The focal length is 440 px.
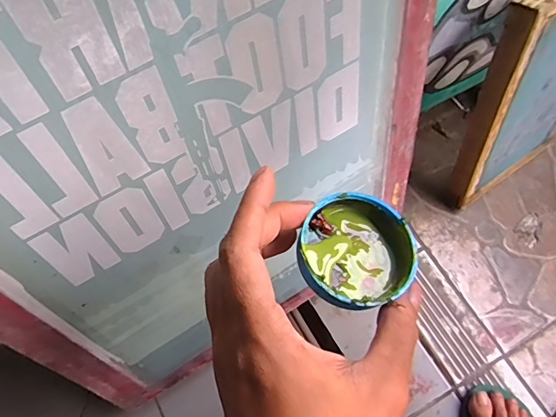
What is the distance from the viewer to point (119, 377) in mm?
510

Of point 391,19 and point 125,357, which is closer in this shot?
point 391,19

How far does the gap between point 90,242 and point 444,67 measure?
0.56m

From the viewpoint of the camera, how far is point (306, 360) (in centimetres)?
17.2

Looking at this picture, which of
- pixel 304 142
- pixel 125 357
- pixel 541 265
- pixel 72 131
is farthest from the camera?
pixel 541 265

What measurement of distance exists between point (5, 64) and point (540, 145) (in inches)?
35.41

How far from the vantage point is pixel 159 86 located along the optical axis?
28.9 centimetres

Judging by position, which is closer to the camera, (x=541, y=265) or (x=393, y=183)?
(x=393, y=183)

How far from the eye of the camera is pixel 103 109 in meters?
0.28

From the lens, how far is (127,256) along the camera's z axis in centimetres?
38.1

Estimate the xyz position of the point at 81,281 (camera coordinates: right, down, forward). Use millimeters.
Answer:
(-172, 64, 367)

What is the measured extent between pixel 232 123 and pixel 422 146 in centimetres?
59.9

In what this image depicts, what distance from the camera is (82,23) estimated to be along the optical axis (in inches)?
9.34

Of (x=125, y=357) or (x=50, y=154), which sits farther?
(x=125, y=357)

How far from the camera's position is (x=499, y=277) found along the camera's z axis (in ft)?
2.47

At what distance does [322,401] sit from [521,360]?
2.160 ft

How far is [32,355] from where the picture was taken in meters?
0.40

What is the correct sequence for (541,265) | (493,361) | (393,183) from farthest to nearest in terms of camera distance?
1. (541,265)
2. (493,361)
3. (393,183)

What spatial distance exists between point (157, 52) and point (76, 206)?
0.13m

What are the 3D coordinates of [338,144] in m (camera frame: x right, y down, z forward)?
(0.058, -0.063, 0.445)

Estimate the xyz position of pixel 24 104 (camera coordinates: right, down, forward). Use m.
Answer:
(-0.148, -0.060, 0.246)

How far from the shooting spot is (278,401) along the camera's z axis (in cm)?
16.3

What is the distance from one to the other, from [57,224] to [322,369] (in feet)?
0.77
